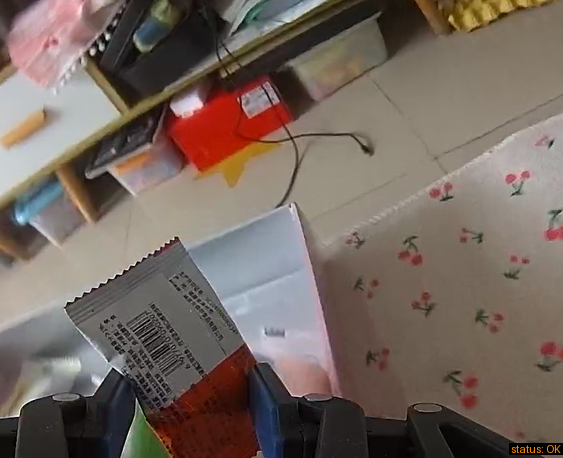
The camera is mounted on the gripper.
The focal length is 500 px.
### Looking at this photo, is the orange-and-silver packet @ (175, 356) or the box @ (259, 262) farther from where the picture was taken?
the box

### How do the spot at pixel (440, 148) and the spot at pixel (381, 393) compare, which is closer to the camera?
the spot at pixel (381, 393)

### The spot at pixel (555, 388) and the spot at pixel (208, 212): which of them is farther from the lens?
the spot at pixel (208, 212)

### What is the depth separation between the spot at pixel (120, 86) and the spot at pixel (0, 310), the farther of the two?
0.156 meters

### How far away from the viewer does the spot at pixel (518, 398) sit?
0.176 meters

